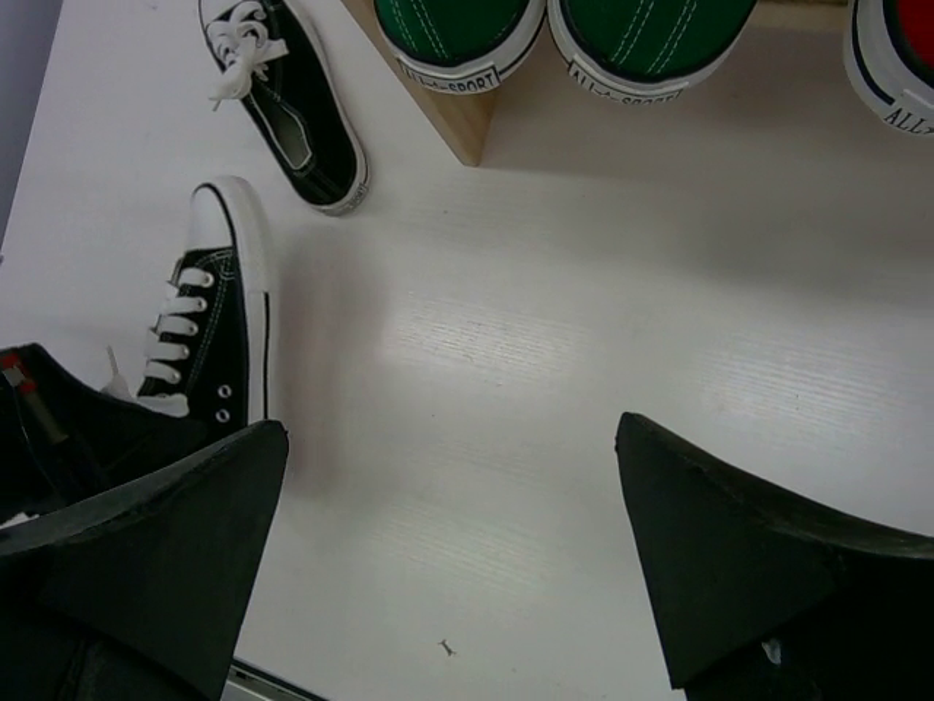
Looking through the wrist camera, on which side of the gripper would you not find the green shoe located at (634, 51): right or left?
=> Left.
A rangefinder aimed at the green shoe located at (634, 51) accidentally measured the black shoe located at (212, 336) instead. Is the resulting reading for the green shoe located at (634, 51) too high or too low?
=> Too high.
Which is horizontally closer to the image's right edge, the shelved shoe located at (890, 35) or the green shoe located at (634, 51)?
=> The shelved shoe.
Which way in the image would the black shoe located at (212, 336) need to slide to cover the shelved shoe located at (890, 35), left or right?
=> Right.
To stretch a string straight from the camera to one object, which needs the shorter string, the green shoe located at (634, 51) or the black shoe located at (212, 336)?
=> The green shoe.
